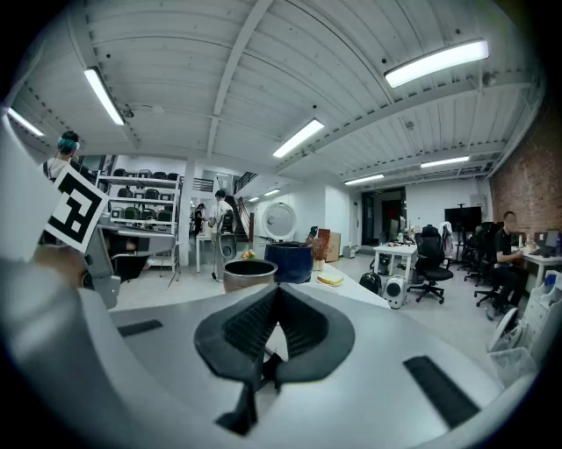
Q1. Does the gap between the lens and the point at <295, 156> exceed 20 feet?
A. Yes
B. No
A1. B

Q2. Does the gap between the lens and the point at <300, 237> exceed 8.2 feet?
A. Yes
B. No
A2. A

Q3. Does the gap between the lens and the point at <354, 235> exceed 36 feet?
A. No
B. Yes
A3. A

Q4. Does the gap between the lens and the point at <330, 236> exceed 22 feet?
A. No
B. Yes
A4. A

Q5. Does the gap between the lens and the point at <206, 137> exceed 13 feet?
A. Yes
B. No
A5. B

